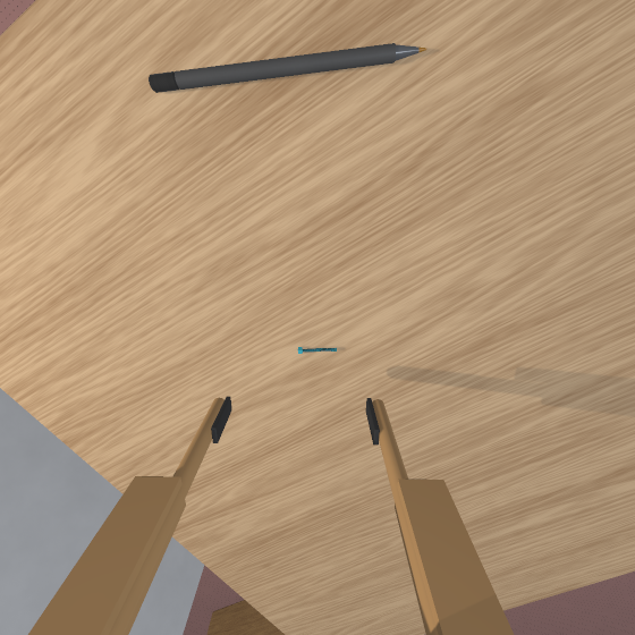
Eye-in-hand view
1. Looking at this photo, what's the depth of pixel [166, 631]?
506mm.
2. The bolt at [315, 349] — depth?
215mm.
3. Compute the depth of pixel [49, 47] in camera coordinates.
156mm.
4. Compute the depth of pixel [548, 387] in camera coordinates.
230mm.
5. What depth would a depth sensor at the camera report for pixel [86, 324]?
213mm.
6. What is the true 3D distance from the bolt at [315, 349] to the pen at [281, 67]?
162mm.
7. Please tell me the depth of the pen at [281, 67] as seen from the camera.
153mm.
